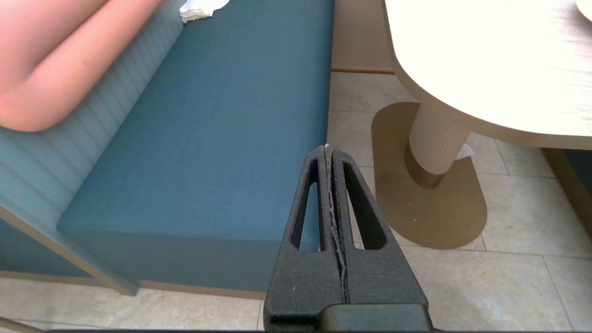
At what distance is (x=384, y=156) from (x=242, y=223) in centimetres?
83.5

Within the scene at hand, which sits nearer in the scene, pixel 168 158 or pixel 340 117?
pixel 168 158

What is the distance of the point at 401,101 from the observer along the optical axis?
4.766 ft

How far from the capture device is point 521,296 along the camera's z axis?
0.92 meters

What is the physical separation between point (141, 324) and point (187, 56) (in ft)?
2.60

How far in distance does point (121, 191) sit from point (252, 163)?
0.853 ft

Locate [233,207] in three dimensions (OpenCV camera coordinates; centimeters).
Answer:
(-11.4, 7.6, 56.9)

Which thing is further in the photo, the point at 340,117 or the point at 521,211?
the point at 340,117

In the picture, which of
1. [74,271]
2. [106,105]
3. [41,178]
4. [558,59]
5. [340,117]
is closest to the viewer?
[558,59]

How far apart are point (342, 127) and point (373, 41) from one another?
46.9 cm

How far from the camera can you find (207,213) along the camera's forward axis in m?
0.56

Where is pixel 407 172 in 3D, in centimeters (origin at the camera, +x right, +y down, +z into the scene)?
(43.1, 2.3, 118.6)

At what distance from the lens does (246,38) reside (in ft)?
3.08

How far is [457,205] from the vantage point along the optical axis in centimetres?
108.9

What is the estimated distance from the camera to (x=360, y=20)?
1406 mm

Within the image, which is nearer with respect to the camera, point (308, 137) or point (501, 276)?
point (308, 137)

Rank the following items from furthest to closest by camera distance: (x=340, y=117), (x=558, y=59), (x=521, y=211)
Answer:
1. (x=340, y=117)
2. (x=521, y=211)
3. (x=558, y=59)

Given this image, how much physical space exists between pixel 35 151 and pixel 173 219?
0.829 ft

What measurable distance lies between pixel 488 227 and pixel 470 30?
0.84 m

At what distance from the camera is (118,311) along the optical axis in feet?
3.00

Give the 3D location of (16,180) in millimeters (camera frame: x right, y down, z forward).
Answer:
(-444, 22, 492)

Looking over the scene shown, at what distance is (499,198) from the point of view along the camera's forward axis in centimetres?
112.8

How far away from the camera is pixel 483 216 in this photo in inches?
41.70
